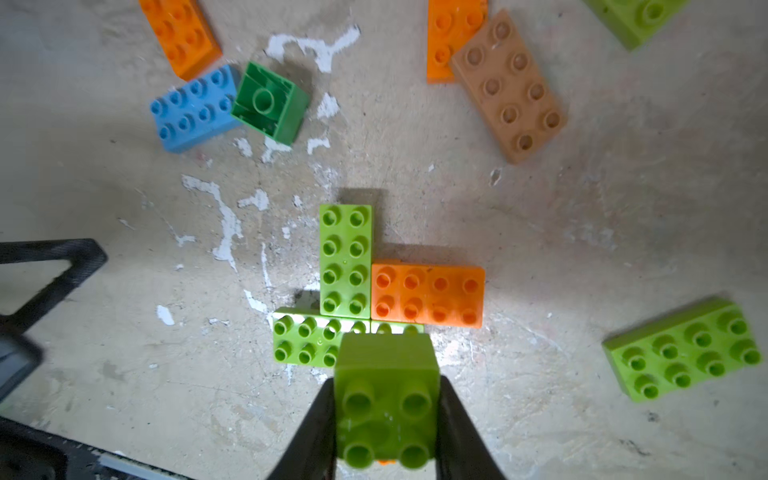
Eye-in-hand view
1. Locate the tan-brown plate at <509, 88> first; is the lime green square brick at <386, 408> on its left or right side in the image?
left
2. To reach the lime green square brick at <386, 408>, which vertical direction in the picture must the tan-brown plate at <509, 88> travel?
down
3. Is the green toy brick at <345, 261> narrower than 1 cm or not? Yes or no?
no
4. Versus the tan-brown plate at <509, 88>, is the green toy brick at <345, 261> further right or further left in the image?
left
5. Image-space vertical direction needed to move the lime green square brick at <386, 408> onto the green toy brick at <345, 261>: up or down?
up
